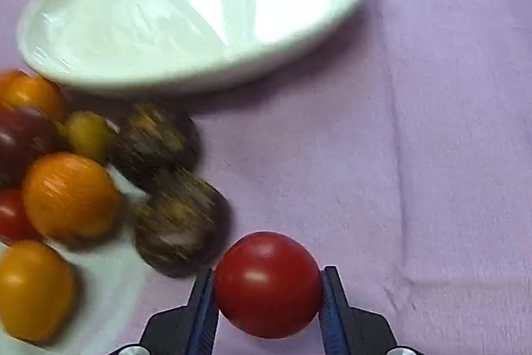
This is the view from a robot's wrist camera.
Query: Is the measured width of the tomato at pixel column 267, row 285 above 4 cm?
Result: no
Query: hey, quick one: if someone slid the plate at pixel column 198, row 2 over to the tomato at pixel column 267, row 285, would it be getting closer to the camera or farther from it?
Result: closer
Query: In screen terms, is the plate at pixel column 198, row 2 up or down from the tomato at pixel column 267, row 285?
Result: up
